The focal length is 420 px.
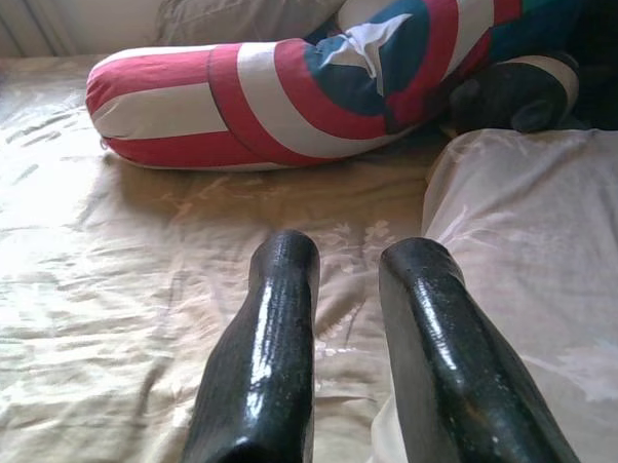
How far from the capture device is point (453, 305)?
6.9 cm

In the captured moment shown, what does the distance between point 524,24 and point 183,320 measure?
0.67m

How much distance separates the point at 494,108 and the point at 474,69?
0.09 metres

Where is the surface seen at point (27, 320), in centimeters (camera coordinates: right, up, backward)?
(-34.4, -10.9, -51.4)

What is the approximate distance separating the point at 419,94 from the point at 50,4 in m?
1.17

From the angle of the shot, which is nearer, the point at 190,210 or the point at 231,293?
the point at 231,293

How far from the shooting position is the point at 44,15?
124.4cm

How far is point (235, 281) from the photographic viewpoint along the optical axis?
1.821 ft

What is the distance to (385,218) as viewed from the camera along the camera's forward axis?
64.5cm

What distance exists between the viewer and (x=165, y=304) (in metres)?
0.53

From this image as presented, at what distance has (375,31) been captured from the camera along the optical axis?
0.66m

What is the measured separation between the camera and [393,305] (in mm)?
89

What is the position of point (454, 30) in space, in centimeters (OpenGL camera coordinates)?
(22.5, 31.2, -63.8)

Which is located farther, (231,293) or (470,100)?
(470,100)

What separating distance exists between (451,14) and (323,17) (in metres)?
0.58

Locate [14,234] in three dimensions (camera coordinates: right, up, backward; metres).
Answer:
(-0.450, -0.005, -0.646)

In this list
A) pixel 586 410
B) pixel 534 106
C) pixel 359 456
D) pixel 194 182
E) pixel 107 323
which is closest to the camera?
pixel 586 410

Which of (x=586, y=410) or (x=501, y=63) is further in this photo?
(x=501, y=63)

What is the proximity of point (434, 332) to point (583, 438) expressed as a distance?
0.29 meters

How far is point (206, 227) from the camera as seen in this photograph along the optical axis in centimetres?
64.5

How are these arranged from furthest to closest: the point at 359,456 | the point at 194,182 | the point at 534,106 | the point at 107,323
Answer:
1. the point at 194,182
2. the point at 534,106
3. the point at 107,323
4. the point at 359,456

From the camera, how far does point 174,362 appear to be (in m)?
0.46

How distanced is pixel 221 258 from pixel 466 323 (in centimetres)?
54.7
